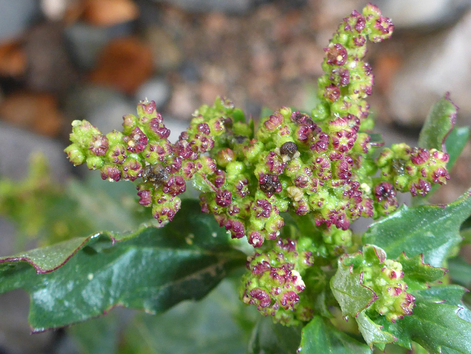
Taking depth into account, what's the distance between point (78, 296) and the green leaf near (351, 290)? No need to be exact.
Answer:
2 centimeters
Looking at this photo, what's the depth of the green leaf near (351, 290)? No need to be exact.
Answer:
4 centimeters
what depth is the dense flower spike near (282, 180) at
No need to be exact.
Answer:
4 centimeters
